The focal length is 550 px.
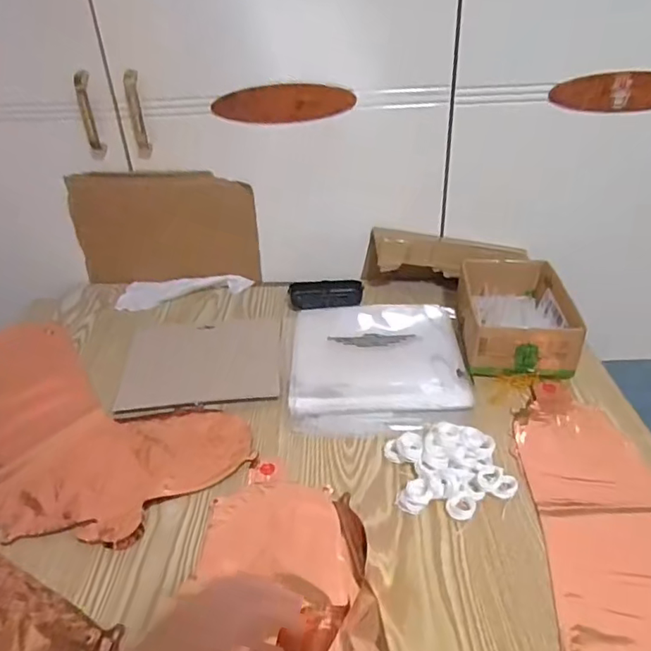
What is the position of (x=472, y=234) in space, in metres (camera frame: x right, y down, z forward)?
(0.236, -0.146, 0.874)

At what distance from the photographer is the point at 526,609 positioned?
436 millimetres

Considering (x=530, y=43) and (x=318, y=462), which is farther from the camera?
(x=530, y=43)

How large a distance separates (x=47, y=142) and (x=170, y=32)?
2.187 ft

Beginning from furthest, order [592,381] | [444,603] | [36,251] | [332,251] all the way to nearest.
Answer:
[36,251] → [332,251] → [592,381] → [444,603]

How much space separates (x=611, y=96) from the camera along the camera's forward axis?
2.490ft

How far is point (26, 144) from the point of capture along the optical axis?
125.1cm

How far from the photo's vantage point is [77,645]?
424 mm

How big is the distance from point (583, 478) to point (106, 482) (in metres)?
0.470

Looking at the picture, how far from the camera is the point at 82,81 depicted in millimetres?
747

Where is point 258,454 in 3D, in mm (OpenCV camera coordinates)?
(-71, 136, 581)

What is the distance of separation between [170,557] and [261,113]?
1.916 feet

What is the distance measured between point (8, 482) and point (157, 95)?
56.0 centimetres

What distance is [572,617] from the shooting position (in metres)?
0.428

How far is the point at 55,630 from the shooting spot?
0.437 m

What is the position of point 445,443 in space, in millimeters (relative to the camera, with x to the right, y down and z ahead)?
(122, 120, 556)

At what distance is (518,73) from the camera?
2.479 feet

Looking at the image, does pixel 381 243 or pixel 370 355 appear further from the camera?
pixel 381 243

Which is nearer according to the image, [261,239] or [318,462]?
[318,462]

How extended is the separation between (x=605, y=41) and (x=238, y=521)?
772 mm

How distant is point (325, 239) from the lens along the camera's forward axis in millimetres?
1064

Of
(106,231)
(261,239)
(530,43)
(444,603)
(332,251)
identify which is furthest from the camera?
(332,251)

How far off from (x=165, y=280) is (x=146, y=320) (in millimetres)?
104
